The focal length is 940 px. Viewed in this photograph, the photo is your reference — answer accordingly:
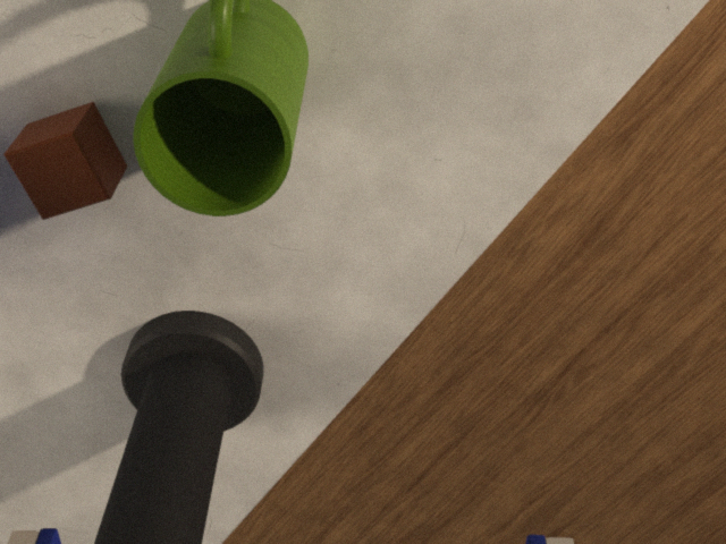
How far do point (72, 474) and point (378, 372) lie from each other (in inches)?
36.99

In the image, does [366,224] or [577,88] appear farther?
[366,224]

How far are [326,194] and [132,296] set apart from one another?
143 mm

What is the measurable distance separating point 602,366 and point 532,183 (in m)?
1.09

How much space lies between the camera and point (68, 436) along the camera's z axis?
2.139ft

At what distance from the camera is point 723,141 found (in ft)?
4.41

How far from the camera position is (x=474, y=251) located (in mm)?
564

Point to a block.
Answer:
[67,161]

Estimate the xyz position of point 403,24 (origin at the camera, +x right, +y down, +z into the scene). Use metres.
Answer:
(0.021, -0.129, 0.490)

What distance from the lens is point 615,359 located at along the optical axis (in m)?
1.56

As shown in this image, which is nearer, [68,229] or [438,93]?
[438,93]

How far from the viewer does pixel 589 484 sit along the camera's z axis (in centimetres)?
171.3

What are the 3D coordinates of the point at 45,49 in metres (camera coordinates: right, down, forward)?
(-0.170, -0.119, 0.500)

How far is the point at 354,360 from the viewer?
61.1cm

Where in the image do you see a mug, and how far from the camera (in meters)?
(220, 121), 0.501 meters

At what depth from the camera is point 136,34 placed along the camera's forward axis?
0.49 metres

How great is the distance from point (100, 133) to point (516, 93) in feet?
0.75

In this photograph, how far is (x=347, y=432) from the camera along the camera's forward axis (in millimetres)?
1655
